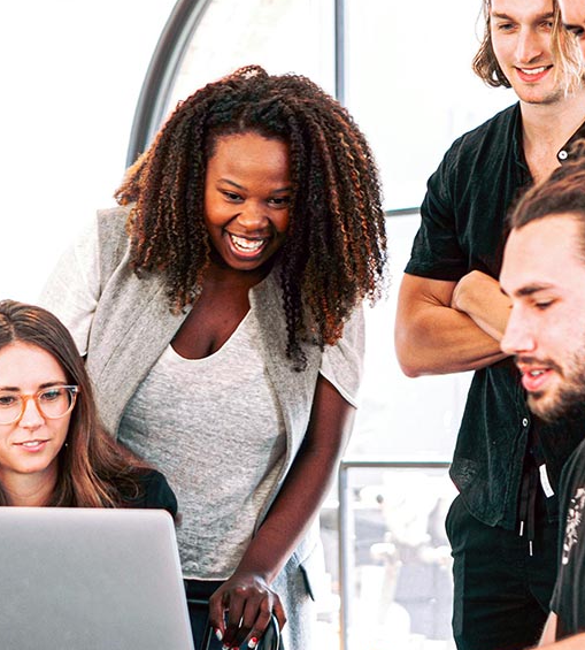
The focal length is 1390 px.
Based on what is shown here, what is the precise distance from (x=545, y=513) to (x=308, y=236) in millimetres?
606

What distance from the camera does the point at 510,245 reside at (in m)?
1.59

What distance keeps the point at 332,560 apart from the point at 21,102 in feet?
6.18

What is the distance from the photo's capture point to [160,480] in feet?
7.36

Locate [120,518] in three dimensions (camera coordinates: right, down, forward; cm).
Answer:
(-18, 20, 146)

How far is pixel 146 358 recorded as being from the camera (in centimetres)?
229

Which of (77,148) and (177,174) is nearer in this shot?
(177,174)

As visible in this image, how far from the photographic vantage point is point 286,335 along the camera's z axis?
7.74 feet

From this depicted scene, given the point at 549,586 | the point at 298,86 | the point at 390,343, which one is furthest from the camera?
the point at 390,343

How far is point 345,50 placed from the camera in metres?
4.62

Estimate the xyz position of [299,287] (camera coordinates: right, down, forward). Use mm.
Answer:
(12, -64, 2344)

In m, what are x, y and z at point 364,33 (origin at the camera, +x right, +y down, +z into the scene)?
(0.24, -0.97, 4.65)

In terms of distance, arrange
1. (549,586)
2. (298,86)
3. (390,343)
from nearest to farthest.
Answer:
(549,586) → (298,86) → (390,343)

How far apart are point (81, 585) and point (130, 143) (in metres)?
3.51

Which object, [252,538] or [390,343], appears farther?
[390,343]

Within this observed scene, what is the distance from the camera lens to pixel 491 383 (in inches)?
85.5

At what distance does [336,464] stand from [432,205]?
481 millimetres

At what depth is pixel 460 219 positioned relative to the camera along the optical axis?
2185 millimetres

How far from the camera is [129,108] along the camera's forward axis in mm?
4844

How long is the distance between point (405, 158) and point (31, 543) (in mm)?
3212

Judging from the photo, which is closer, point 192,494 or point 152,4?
point 192,494

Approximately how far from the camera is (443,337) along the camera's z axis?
6.98ft

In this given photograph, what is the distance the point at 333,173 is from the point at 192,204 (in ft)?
0.79
